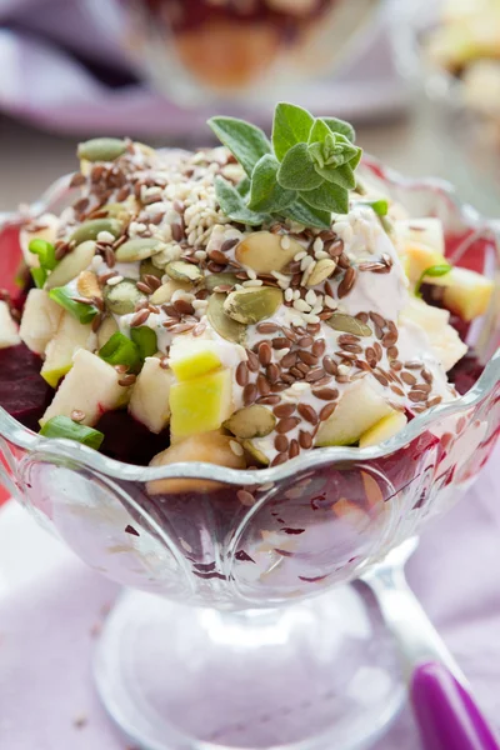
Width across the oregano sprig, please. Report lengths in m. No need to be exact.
roughly 0.03 metres
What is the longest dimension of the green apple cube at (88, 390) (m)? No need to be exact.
roughly 0.02 metres
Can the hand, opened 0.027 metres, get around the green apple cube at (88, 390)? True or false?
true
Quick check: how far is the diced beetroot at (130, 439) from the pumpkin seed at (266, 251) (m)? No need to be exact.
roughly 0.05 metres
